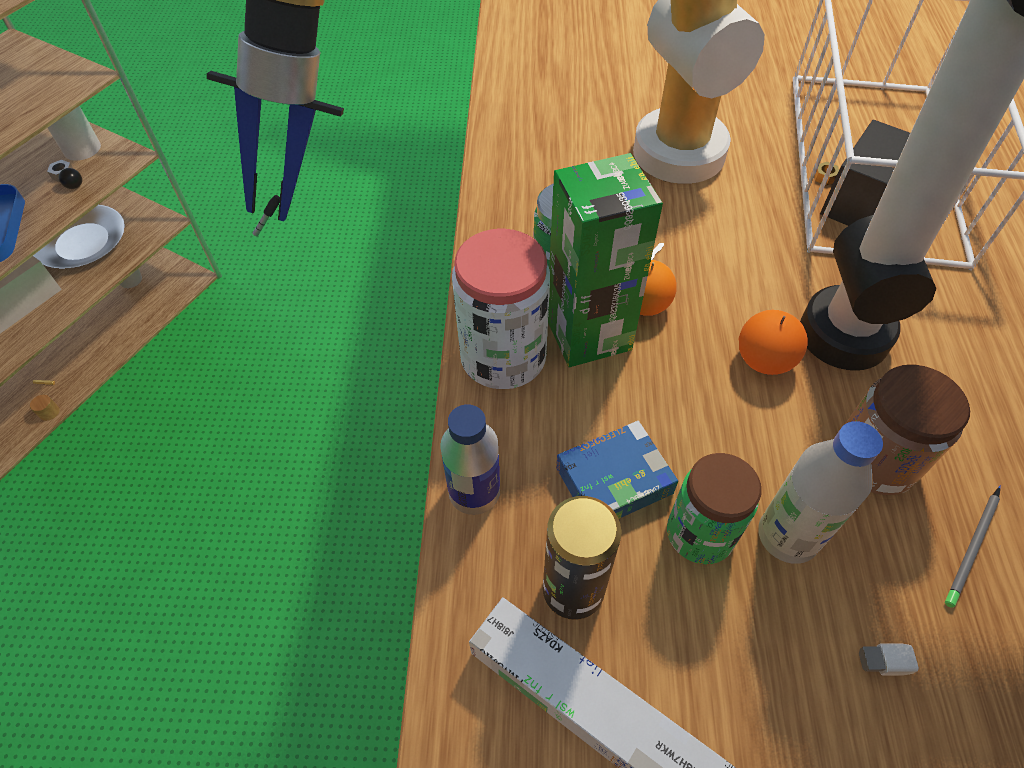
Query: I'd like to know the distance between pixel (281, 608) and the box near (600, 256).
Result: approx. 39.9 in
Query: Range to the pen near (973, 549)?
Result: approx. 25.7 in
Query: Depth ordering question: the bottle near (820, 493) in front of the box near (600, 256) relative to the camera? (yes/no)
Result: yes
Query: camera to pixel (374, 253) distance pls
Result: approx. 73.4 in
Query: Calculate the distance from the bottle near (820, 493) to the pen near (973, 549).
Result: approx. 8.1 in
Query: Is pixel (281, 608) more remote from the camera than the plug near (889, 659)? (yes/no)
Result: yes
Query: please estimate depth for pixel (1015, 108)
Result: approx. 31.4 in
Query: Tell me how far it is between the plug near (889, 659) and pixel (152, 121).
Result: approx. 90.0 in
